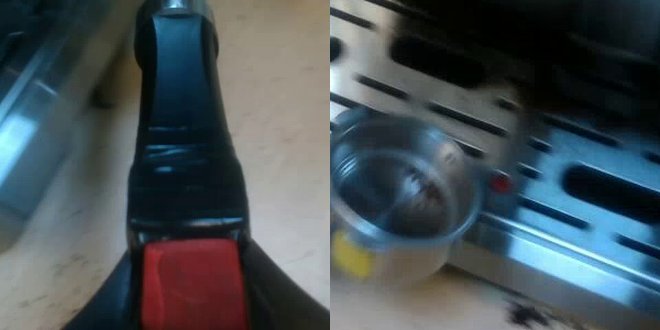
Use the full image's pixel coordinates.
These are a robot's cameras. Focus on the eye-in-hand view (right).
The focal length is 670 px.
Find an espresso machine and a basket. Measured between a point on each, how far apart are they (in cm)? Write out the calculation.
Espresso machine: at (623, 198), depth ≈ 33.0 cm
Basket: at (403, 191), depth ≈ 31.0 cm
Difference in the image plane ≈ 10.6 cm
Depth difference = 33.0 - 31.0 = 2.0 cm
Straight-line distance = √(difference in the image plane² + depth difference²) = √(10.6² + 2.0²) = 10.8 cm
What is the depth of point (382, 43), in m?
0.363
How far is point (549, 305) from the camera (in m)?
0.345
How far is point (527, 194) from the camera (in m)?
0.330
